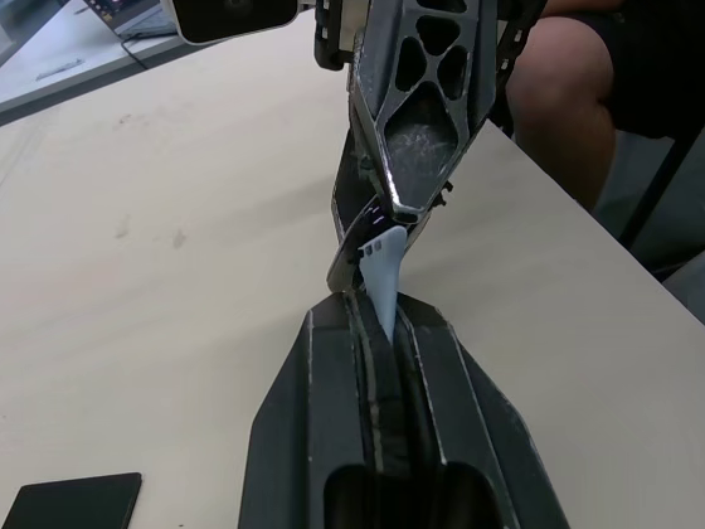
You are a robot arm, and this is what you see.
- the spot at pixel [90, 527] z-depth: 17.0 centimeters
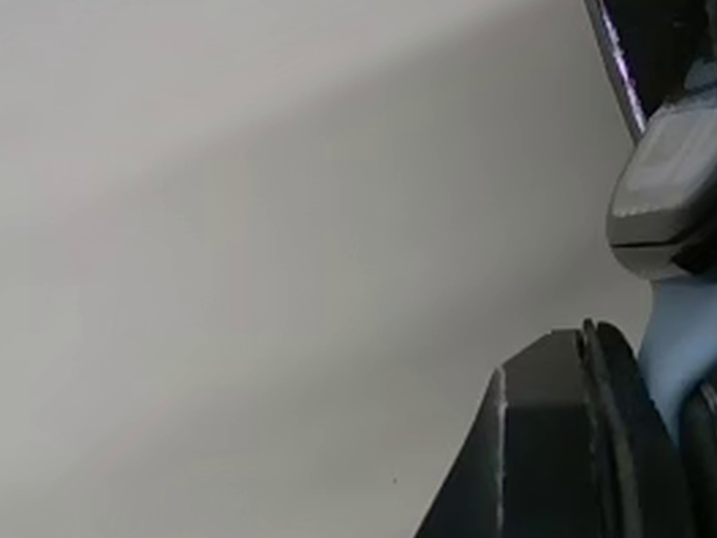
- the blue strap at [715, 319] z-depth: 7.3 centimeters
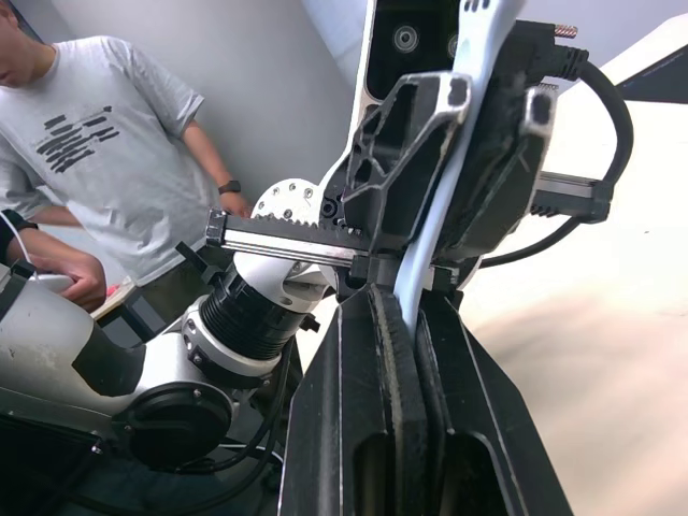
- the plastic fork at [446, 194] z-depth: 7.1 centimeters
